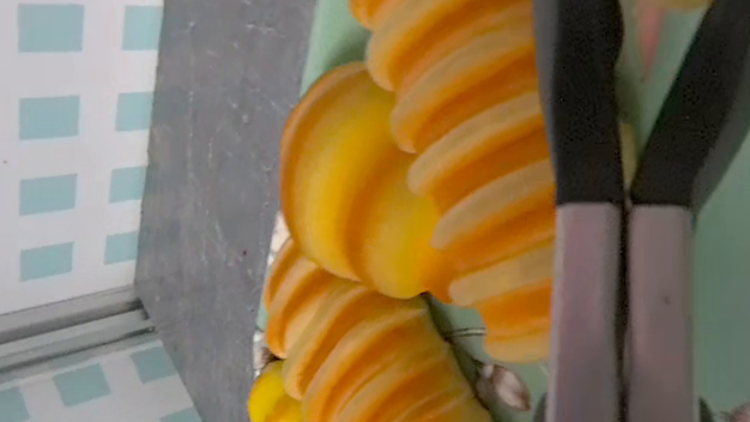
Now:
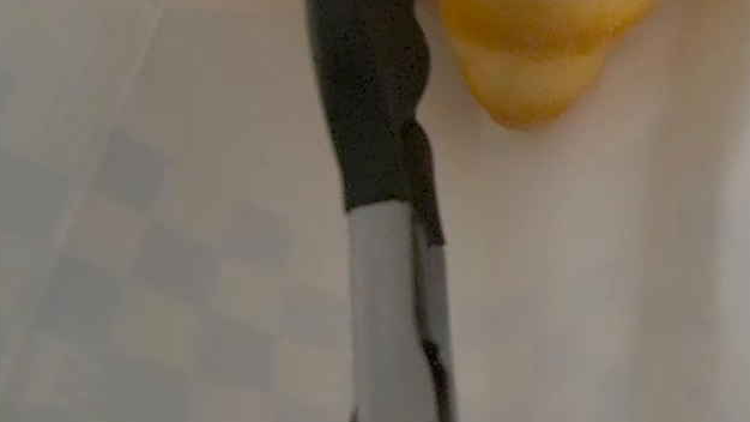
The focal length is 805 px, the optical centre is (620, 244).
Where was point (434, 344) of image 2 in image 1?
moved
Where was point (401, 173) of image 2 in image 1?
moved
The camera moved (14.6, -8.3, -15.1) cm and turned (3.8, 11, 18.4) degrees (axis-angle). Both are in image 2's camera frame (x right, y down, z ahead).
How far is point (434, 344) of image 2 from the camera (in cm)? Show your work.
Same point in image 1: it moved, so can't triangulate
Estimated depth ≈ 8.5 cm
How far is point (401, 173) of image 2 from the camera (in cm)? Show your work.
Same point in image 1: it moved, so can't triangulate
Estimated depth ≈ 8.7 cm
